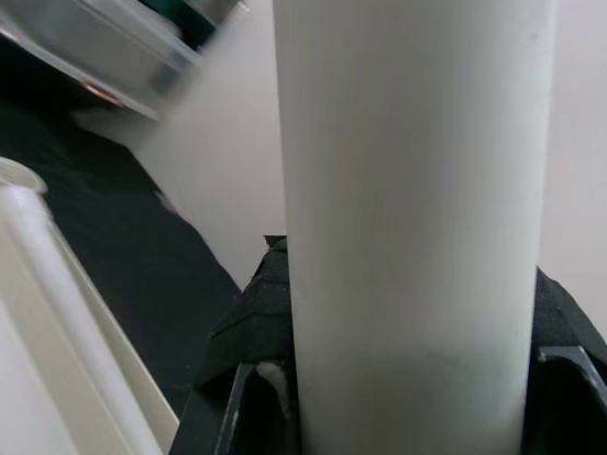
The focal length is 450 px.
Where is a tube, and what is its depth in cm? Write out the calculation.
Location: (411, 192)
Edges: (285, 191), (542, 191)
Span in pixels = 542 − 285 = 257 px
Physical span ≈ 3.4 cm
Distance = focal length × physical span / span in pixels = 450 × 3.4 / 257 = 6.0 cm
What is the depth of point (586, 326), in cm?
6.8
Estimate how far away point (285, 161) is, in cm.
6.2
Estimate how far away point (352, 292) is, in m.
0.056
